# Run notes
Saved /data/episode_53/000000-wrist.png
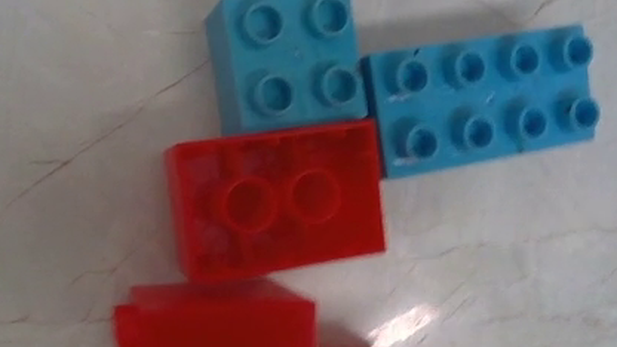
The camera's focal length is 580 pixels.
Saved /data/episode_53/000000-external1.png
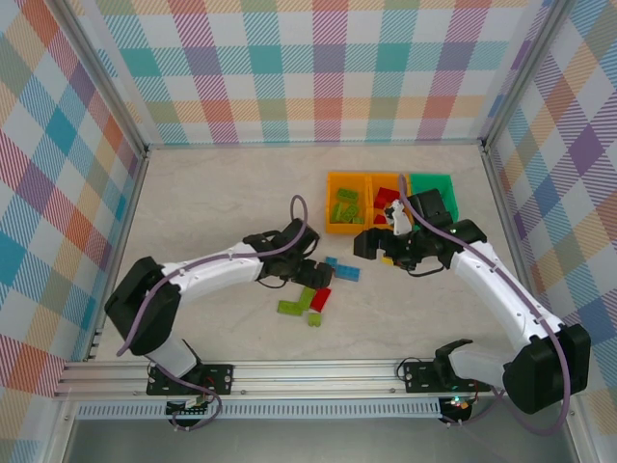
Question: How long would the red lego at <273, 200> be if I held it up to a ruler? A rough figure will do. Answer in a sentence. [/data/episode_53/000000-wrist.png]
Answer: The physical length of the red lego at <273, 200> comes to roughly 49 mm.

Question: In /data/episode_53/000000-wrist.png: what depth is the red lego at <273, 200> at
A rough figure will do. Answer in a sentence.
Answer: The red lego at <273, 200> appears at a camera distance of 133 mm.

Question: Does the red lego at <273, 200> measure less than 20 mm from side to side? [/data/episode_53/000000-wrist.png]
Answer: No

